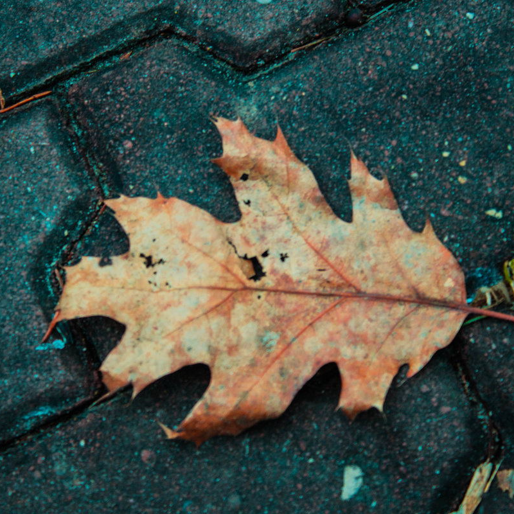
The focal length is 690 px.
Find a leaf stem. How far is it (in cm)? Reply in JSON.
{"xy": [417, 301], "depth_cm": 23.6}
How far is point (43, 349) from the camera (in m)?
0.252
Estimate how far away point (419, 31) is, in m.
0.268
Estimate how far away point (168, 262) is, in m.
0.230
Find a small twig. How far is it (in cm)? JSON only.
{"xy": [25, 101], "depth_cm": 26.7}
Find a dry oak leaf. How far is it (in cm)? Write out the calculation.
Pixel: (268, 290)
Endpoints: (59, 302), (463, 281)
Apparent size = √((463 − 59)² + (302 − 281)²) = 405 px
Physical size ≈ 13.7 cm
Depth = focal length × physical size ÷ apparent size = 690 × 13.7 ÷ 405 = 23.3 cm
